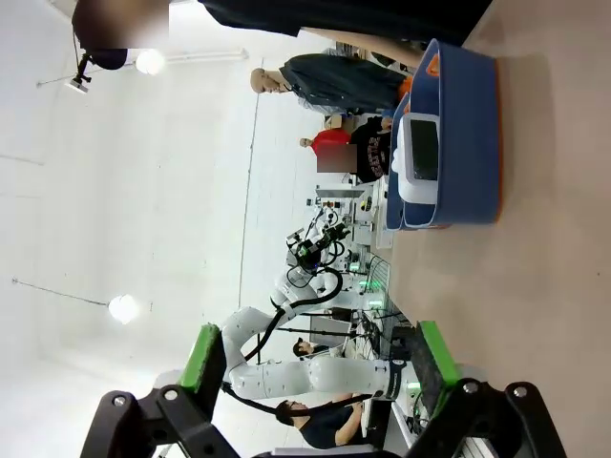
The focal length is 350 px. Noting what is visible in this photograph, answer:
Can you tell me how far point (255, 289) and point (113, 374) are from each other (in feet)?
8.501

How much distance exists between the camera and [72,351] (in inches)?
166.64

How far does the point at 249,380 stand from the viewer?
96.4 centimetres

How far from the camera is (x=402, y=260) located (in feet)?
3.385

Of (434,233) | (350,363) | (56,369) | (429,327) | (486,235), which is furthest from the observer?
(56,369)

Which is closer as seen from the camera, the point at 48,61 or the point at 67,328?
the point at 48,61

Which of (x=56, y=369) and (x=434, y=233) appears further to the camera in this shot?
(x=56, y=369)

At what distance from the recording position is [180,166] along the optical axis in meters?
5.113

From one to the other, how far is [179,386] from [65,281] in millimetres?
5523

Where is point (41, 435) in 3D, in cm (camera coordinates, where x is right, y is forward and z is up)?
(-304.3, 263.7, -230.0)

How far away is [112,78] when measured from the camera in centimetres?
462.8

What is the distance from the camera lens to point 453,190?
0.412m

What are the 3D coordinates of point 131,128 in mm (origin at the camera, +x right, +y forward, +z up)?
(-2830, 4935, 1740)

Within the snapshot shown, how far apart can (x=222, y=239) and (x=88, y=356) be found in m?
2.851

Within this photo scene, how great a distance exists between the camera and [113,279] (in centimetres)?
501.9

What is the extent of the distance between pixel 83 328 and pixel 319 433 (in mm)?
4232

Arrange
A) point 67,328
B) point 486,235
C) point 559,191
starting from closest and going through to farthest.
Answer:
point 559,191, point 486,235, point 67,328

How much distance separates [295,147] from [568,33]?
5.274 metres

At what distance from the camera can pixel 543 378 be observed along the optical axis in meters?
0.269

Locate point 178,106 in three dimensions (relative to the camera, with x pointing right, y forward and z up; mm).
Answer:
(-2050, 5026, 2071)

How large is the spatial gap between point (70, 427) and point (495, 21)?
15.744 feet

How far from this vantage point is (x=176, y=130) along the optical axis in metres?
5.056

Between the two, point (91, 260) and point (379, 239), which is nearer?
point (379, 239)
